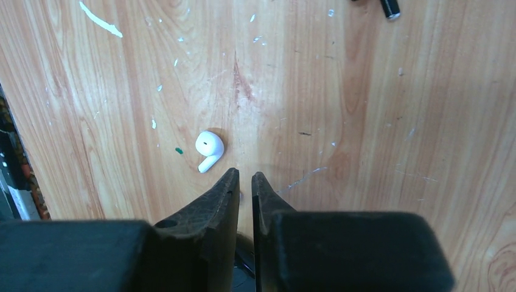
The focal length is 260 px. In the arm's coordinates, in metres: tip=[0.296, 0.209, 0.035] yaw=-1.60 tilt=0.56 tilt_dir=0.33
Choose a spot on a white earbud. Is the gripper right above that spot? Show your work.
White earbud: pixel (209, 143)
Spot straight below the gripper: (254, 160)
Offset right in the picture ≈ -0.026 m
Offset up in the picture ≈ 0.012 m
Picture right, in the arm's axes = (cos(yaw), sin(yaw)) = (cos(-1.60), sin(-1.60)) = (-0.029, -1.000)
Picture up, in the arm's axes = (-sin(yaw), cos(yaw)) = (1.000, -0.029)
Move = offset right × picture right + offset up × picture up = -0.026 × (-0.029, -1.000) + 0.012 × (1.000, -0.029) = (0.013, 0.026) m
Target = tip + move = (0.296, 0.209) + (0.013, 0.026) = (0.309, 0.235) m
Length of the move = √(0.013² + 0.026²) = 0.029 m
Lined up (within 0.02 m)? 0.029 ≥ 0.02, so no
